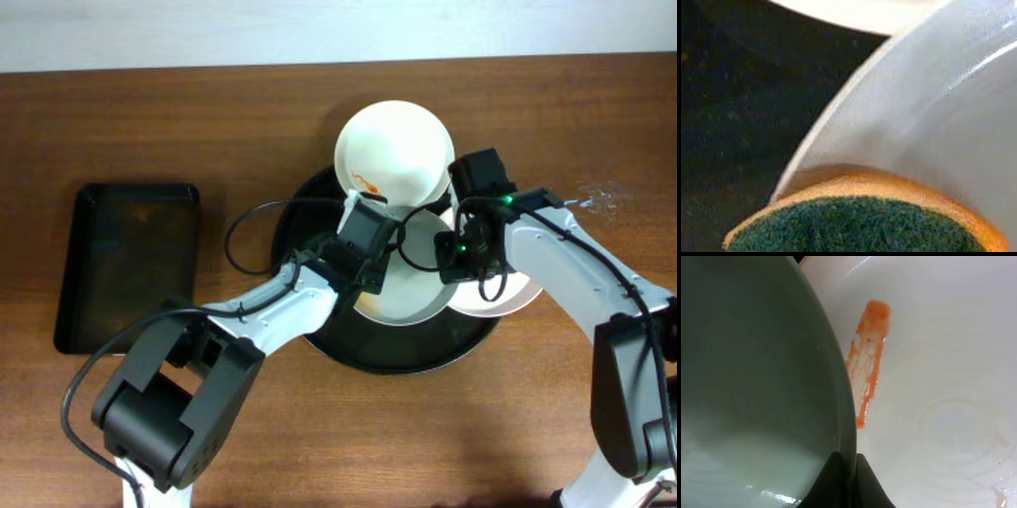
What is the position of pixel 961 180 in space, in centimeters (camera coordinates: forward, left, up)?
(10.7, -2.6, -1.3)

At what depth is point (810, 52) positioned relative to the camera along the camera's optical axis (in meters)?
0.128

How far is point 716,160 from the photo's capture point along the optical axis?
0.122 m

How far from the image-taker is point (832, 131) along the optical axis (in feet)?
0.346

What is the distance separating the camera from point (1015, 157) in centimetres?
10.6

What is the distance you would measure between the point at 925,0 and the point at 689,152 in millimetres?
71

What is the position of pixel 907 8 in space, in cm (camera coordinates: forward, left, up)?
(12.0, -1.5, 2.9)

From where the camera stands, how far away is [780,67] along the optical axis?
0.418ft

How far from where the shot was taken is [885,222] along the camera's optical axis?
0.079 m

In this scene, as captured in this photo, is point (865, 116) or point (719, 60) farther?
point (719, 60)

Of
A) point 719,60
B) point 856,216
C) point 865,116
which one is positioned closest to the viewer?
point 856,216

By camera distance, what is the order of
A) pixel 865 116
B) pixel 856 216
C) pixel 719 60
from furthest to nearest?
pixel 719 60
pixel 865 116
pixel 856 216

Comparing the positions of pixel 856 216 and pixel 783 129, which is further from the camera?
pixel 783 129

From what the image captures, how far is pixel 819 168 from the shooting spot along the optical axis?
10.4cm

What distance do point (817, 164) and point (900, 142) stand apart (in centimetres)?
1.9

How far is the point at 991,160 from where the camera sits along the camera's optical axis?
10.6 centimetres

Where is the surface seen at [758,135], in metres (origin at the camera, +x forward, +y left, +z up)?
(0.123, 0.023, -0.003)

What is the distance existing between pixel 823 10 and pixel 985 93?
0.145 ft

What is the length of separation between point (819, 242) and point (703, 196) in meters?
0.051

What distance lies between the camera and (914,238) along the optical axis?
0.259 feet

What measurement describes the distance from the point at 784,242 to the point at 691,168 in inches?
2.00
